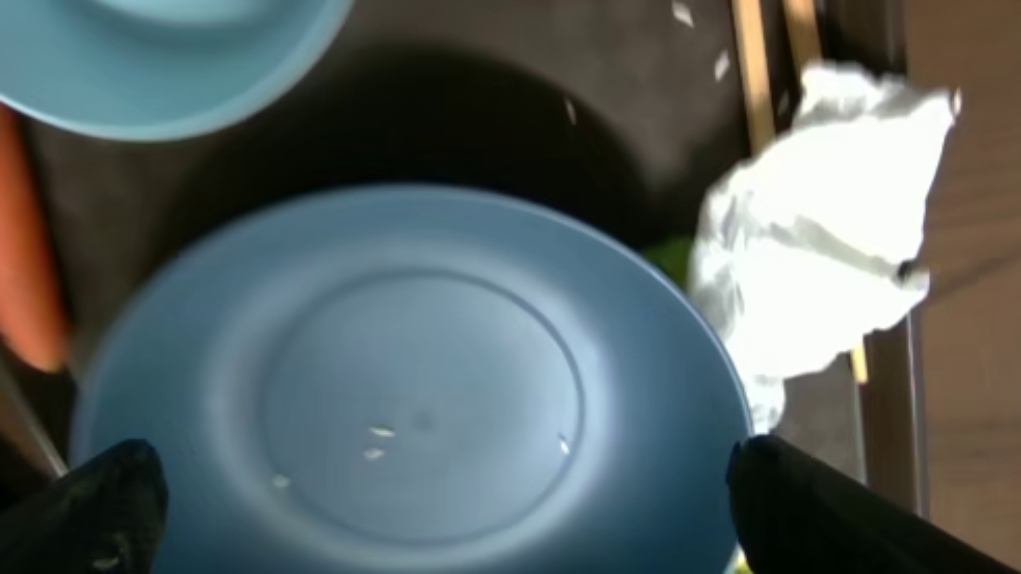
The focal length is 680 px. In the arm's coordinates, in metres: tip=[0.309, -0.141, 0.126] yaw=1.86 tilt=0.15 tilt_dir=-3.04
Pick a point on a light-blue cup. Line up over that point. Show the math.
Light-blue cup: at (115, 75)
Spot straight below the gripper: (436, 227)
Offset right in the image ≈ -0.086 m
Offset up in the image ≈ 0.047 m
Image right, in the arm's axes = (cos(yaw), sin(yaw)) = (cos(1.86), sin(1.86)) = (-0.285, 0.958)
Image up, in the arm's axes = (-sin(yaw), cos(yaw)) = (-0.958, -0.285)
Move = offset right × image right + offset up × image up = -0.086 × (-0.285, 0.958) + 0.047 × (-0.958, -0.285) = (-0.021, -0.096) m
Target = tip + move = (0.309, -0.141) + (-0.021, -0.096) = (0.288, -0.237) m
Distance to move = √((-0.021)² + (-0.096)²) = 0.098 m
Lined up before the move (within 0.02 m)? 0.098 ≥ 0.02, so no
